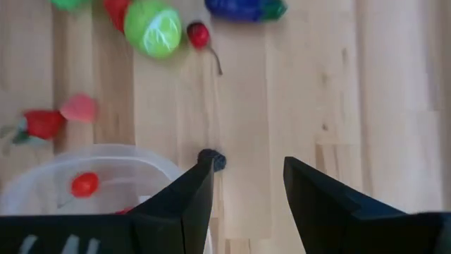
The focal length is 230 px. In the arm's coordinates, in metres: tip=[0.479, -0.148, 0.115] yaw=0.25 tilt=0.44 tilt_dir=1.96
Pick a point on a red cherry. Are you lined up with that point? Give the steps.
Red cherry: pixel (85, 183)
Going straight down, the gripper lands at: (246, 156)
Error right in the picture ≈ -0.156 m
Error up in the picture ≈ -0.026 m
Picture right, in the arm's axes = (cos(yaw), sin(yaw)) = (cos(0.25), sin(0.25)) = (0.969, 0.247)
Picture up, in the arm's axes = (-sin(yaw), cos(yaw)) = (-0.247, 0.969)
Move = error right * picture right + error up * picture up = -0.156 * (0.969, 0.247) + (-0.026) * (-0.247, 0.969) = (-0.145, -0.064) m
Goal = tip + move = (0.479, -0.148) + (-0.145, -0.064) = (0.334, -0.212) m
Length of the move = sqrt((-0.145)^2 + (-0.064)^2) = 0.158 m
Lined up (within 0.02 m)? 0.158 >= 0.02, so no
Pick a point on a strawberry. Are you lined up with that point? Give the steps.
Strawberry: pixel (46, 121)
Going straight down, the gripper lands at: (246, 156)
Error right in the picture ≈ -0.190 m
Error up in the picture ≈ 0.033 m
Picture right, in the arm's axes = (cos(yaw), sin(yaw)) = (cos(0.25), sin(0.25)) = (0.969, 0.247)
Picture up, in the arm's axes = (-sin(yaw), cos(yaw)) = (-0.247, 0.969)
Move = error right * picture right + error up * picture up = -0.190 * (0.969, 0.247) + 0.033 * (-0.247, 0.969) = (-0.192, -0.015) m
Goal = tip + move = (0.479, -0.148) + (-0.192, -0.015) = (0.287, -0.163) m
Length of the move = sqrt((-0.192)^2 + (-0.015)^2) = 0.193 m
Lined up (within 0.02 m)? 0.193 >= 0.02, so no
